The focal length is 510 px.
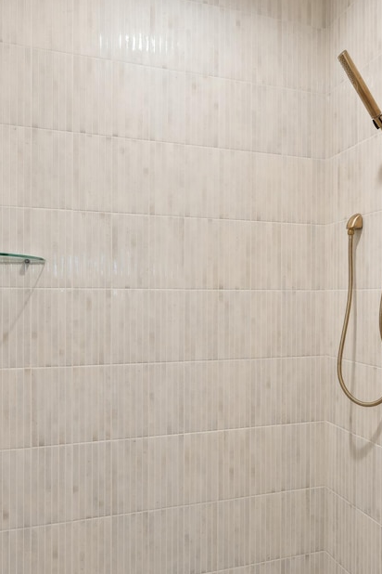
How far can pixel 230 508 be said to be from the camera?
182 cm

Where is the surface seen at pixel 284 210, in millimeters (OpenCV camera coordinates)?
(353, -288, 1921)

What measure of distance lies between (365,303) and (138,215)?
827 mm

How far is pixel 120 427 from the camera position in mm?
1725

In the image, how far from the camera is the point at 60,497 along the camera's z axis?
1662 millimetres

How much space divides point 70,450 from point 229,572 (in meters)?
0.74

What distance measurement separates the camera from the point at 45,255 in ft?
5.47

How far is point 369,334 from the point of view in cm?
168

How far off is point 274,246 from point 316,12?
933mm

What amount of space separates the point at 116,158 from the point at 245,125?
0.50 meters

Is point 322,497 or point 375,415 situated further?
point 322,497

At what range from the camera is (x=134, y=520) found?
1.73 metres

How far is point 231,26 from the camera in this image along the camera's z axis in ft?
6.15

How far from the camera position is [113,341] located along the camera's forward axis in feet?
5.65

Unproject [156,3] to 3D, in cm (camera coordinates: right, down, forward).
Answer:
(-12, -97, 179)

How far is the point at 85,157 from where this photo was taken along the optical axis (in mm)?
1709

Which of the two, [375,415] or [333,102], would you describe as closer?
[375,415]

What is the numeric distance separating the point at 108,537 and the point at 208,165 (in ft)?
4.32

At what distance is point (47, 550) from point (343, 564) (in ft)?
3.40

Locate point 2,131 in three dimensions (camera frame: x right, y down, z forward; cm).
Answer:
(-59, -49, 164)
